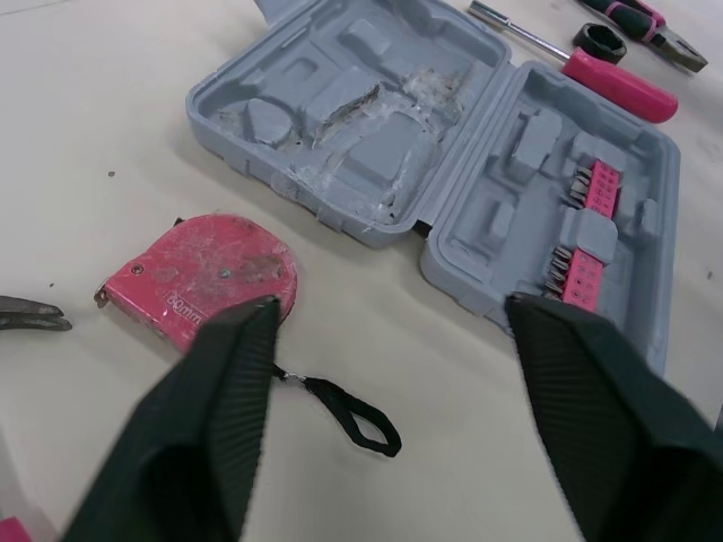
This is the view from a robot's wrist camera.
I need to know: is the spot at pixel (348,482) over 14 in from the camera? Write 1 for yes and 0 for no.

0

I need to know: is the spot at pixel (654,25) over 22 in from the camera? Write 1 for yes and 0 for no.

0

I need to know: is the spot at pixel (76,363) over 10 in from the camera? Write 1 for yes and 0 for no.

0

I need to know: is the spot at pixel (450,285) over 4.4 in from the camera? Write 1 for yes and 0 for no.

1

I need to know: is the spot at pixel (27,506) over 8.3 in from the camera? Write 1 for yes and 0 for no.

0

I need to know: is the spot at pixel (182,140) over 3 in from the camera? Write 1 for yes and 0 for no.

1

